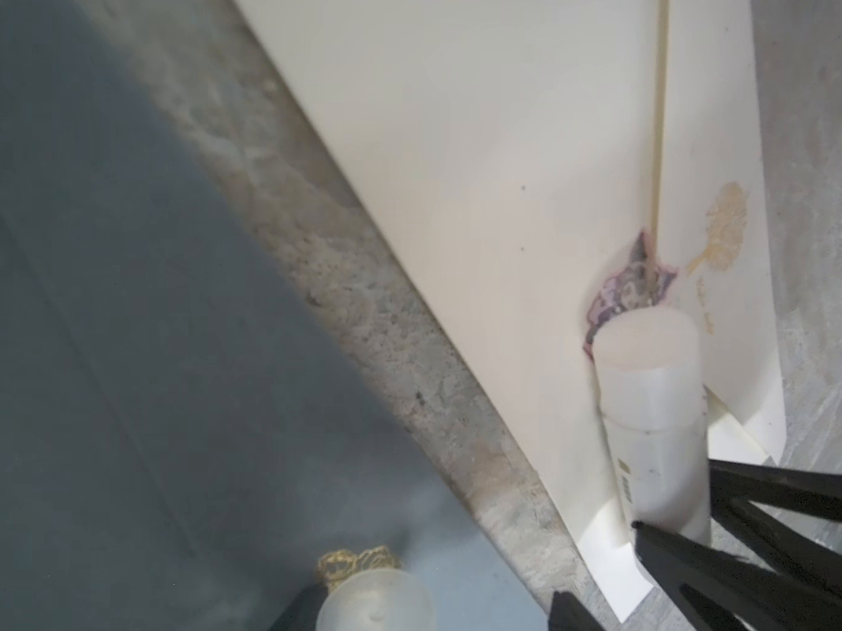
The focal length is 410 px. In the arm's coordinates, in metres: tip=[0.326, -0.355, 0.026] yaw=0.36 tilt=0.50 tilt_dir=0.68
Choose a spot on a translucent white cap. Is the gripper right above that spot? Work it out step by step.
Translucent white cap: pixel (645, 346)
Where the gripper would land: (410, 566)
Error right in the image ≈ 0.056 m
Error up in the image ≈ 0.053 m
Image right, in the arm's axes = (cos(yaw), sin(yaw)) = (cos(0.36), sin(0.36)) = (0.936, 0.352)
Image up, in the arm's axes = (-sin(yaw), cos(yaw)) = (-0.352, 0.936)
Move = error right × image right + error up × image up = 0.056 × (0.936, 0.352) + 0.053 × (-0.352, 0.936) = (0.034, 0.069) m
Target = tip + move = (0.326, -0.355) + (0.034, 0.069) = (0.360, -0.286) m
Length of the move = √(0.034² + 0.069²) = 0.077 m
Lined up (within 0.02 m)? 0.077 ≥ 0.02, so no
